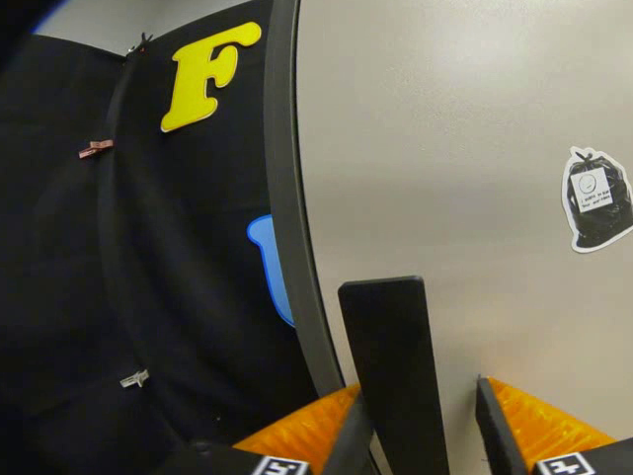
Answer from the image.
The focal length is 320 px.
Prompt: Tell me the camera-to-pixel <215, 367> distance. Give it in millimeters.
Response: Approx. 708mm.

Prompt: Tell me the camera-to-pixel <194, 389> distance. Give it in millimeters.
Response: Approx. 721mm.

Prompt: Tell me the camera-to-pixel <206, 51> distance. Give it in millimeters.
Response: Approx. 703mm.

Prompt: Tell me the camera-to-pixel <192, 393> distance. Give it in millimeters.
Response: Approx. 723mm.

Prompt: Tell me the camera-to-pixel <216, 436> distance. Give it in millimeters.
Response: Approx. 718mm.

